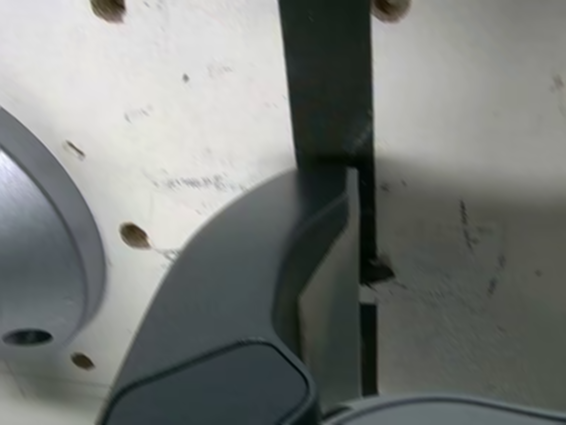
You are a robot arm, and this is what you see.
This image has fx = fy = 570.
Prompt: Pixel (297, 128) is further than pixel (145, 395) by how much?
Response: 2.5 in

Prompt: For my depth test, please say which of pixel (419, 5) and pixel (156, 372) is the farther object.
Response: pixel (419, 5)

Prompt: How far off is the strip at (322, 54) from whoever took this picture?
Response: 4.8 in

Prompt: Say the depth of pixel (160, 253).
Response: 6.6 in

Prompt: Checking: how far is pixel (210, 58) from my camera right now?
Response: 5.1 in

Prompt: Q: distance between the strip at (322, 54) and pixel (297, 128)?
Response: 0.7 in

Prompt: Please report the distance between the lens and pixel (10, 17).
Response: 5.5 in

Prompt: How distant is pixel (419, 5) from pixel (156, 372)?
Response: 3.3 in

